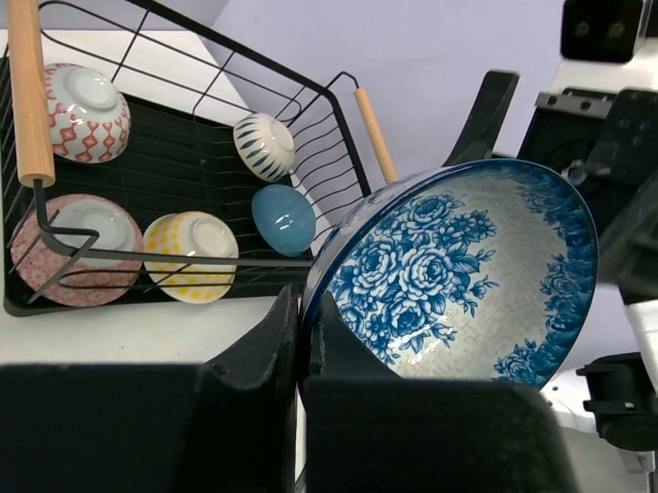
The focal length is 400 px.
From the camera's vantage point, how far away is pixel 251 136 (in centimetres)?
60.3

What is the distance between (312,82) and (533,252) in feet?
1.811

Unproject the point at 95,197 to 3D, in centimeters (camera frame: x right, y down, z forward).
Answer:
(-23.0, -5.1, 39.5)

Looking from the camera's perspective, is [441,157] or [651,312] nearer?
[651,312]

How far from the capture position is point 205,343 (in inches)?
20.74

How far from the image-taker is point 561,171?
26.0 centimetres

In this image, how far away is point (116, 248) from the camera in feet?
1.234

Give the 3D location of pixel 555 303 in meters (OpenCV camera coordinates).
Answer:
(0.093, 0.022, 0.162)

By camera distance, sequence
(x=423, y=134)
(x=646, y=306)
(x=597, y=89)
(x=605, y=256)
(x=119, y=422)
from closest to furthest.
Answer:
1. (x=119, y=422)
2. (x=605, y=256)
3. (x=597, y=89)
4. (x=646, y=306)
5. (x=423, y=134)

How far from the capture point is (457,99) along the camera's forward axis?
0.666 m

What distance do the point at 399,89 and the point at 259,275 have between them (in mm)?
404

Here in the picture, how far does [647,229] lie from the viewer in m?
0.185

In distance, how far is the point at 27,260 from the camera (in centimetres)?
35.0

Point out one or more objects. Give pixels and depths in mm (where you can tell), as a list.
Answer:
- pink bowl (101, 294): 383 mm
- blue bowl (284, 219): 583 mm
- black wire rack (175, 175)
- striped bowl (264, 146): 606 mm
- red-patterned bowl (87, 98): 421 mm
- yellow bowl (190, 252)

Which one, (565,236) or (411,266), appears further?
(411,266)

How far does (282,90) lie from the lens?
29.28 inches

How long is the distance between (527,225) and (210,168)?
1.764 ft

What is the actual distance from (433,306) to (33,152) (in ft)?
0.817
